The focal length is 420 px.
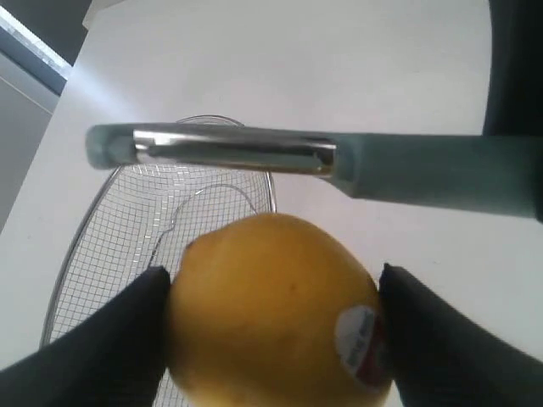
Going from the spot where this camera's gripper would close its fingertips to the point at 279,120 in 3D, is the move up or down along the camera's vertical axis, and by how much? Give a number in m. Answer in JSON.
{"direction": "up", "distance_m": 0.096}

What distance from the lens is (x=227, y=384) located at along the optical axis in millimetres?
94

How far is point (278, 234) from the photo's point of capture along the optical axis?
0.366 ft

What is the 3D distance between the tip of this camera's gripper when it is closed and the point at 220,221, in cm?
26.6

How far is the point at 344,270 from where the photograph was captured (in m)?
0.107

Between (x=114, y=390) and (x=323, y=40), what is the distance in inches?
16.88

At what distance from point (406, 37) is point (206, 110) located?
0.750 feet

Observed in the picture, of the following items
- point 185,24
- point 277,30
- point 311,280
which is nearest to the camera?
point 311,280

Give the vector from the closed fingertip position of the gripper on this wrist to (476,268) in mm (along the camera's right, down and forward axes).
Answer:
(135, 24, 160)

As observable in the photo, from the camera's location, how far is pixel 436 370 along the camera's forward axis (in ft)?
0.265

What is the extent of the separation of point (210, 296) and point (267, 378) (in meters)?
0.022

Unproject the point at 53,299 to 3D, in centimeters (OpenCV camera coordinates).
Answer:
(-17.8, 9.5, 34.7)

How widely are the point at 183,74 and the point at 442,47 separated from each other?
326 millimetres

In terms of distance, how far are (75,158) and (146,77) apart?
0.151 metres

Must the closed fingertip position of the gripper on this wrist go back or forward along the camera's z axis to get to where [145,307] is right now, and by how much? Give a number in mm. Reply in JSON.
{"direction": "back", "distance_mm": 26}

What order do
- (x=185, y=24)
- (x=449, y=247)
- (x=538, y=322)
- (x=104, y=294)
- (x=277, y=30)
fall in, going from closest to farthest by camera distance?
(x=538, y=322) → (x=449, y=247) → (x=104, y=294) → (x=277, y=30) → (x=185, y=24)

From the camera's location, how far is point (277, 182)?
38.3 cm

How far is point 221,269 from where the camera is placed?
105mm

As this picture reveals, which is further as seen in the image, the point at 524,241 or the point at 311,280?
the point at 524,241

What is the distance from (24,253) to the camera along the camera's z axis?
1.761 feet

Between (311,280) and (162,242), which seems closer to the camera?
(311,280)

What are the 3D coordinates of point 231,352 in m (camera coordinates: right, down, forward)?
(-0.009, 0.038, 0.094)

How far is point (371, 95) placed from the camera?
38.0 centimetres

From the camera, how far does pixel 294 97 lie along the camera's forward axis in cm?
42.7

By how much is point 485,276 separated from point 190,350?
239 millimetres

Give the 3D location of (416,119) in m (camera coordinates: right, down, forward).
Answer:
(0.120, -0.053, 0.344)

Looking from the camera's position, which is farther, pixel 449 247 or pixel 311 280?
pixel 449 247
